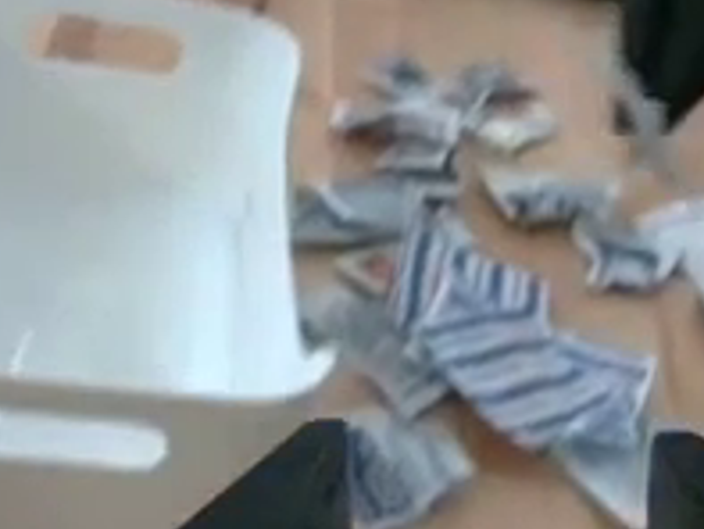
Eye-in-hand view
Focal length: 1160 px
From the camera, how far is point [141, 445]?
29.1 centimeters
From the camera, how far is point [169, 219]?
43.9 centimeters
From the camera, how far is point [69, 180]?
43.6 centimeters
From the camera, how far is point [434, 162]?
51.4 centimeters
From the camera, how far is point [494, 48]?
63.5 centimeters
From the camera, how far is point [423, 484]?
37.0 centimeters
